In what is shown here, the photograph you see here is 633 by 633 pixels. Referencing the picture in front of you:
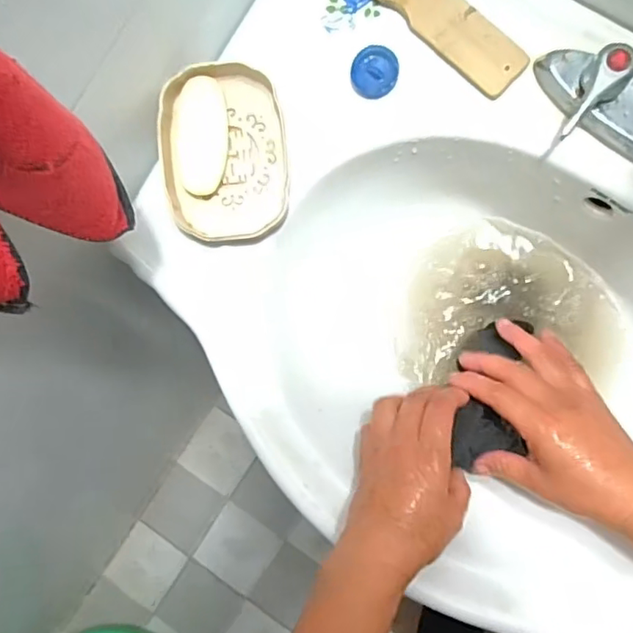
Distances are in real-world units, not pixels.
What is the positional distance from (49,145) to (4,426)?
97.7 cm

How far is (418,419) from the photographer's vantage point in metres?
0.414

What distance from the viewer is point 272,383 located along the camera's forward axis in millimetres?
456

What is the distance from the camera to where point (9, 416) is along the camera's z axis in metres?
1.059

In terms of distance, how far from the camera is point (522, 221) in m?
0.519

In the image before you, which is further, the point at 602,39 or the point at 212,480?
the point at 212,480

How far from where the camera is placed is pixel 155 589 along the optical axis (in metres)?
1.284

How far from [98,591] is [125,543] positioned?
12.1 centimetres

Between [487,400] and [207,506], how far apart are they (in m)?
0.987

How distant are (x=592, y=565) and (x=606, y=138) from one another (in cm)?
31.5

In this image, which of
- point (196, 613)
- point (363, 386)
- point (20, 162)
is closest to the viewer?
point (20, 162)

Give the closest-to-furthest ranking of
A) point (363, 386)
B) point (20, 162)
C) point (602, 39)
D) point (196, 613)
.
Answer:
point (20, 162), point (602, 39), point (363, 386), point (196, 613)

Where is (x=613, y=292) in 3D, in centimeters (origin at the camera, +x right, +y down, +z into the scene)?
(26.0, -2.1, 50.2)

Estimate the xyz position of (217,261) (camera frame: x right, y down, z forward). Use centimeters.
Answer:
(-8.0, -4.4, 46.2)

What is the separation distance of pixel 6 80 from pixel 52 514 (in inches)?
45.37

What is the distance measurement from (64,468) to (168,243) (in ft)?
2.875

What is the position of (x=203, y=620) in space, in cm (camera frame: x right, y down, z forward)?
(-24.1, 65.1, 122.5)

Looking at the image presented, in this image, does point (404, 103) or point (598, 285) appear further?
point (598, 285)

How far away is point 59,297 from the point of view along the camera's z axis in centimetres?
107.7

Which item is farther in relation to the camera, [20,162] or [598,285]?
[598,285]

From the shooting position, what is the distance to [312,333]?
0.484 m

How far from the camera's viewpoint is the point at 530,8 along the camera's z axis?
427 millimetres

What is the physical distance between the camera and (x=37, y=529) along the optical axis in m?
1.152
